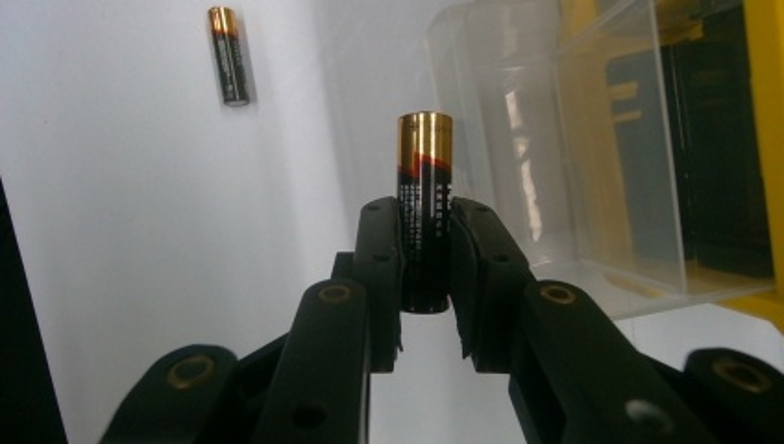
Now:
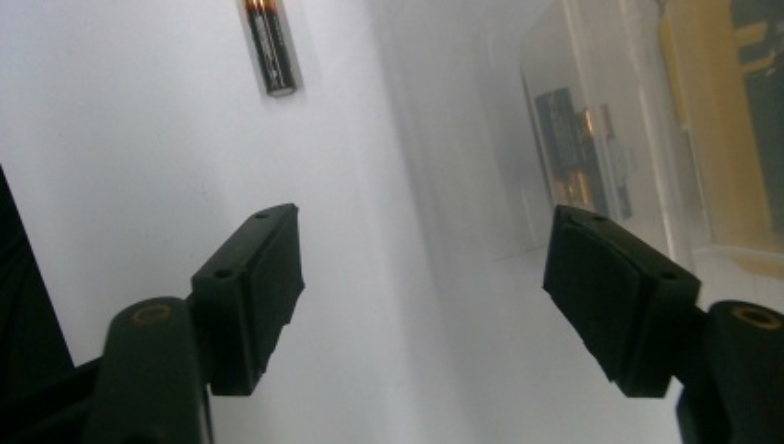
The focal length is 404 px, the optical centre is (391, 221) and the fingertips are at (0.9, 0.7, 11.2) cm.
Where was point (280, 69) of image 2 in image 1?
[236, 84]
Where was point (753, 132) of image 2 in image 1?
[620, 170]
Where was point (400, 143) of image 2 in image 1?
[335, 154]
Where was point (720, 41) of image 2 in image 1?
[597, 95]
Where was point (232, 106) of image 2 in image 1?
[194, 111]
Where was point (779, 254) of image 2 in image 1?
[637, 272]
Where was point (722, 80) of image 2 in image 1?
[596, 126]
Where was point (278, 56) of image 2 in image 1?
[235, 73]
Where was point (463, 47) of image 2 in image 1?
[394, 78]
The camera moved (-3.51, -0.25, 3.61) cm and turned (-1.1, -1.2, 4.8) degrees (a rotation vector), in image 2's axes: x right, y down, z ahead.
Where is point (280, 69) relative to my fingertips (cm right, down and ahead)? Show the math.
Same point in image 1: (236, 84)
Lens distortion: small
With the camera's turn undone = (236, 84) rotated by (1.1, 1.2, -4.8) degrees = (233, 90)
Disparity in x = 233 − 280 = -47 px
Pixels from centre = 233 − 391 = -158 px
Depth = (focal length × move right − pixels from centre × move ahead) / disparity = (404 × (-3.51) − (-158) × 3.61) / (-47) = (-1418.04 − (-570.38)) / (-47) = -847.66 / (-47) = 18.0 cm
Right of the camera = (x − centre x) × depth / focal length = (280 − 391) × 18.0 / 404 = -4.9 cm
Down from the camera = (y − centre y) × depth / focal length = (69 − 221) × 18.0 / 404 = -6.8 cm
Offset = (right, down, depth) − fingertips = (-4.9, -6.8, 18.0) − (0.9, 0.7, 11.2) = (-5.8, -7.5, 6.8) cm
Would closing now pinch that exact spot? no
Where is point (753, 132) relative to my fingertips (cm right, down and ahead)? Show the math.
Same point in image 1: (620, 170)
Lens distortion: small
With the camera's turn undone = (620, 170) rotated by (1.1, 1.2, -4.8) degrees = (627, 142)
Disparity in x = 627 − 753 = -126 px
Pixels from centre = 627 − 391 = 236 px
Depth = (focal length × move right − pixels from centre × move ahead) / disparity = (404 × (-3.51) − 236 × 3.61) / (-126) = (-1418.04 − 851.96) / (-126) = -2270 / (-126) = 18.0 cm
Right of the camera ≈ 16.3 cm
Down from the camera ≈ -4.0 cm
Offset = (right, down, depth) − fingertips = (16.3, -4.0, 18.0) − (0.9, 0.7, 11.2) = (15.4, -4.7, 6.8) cm
Would closing now pinch that exact spot? no
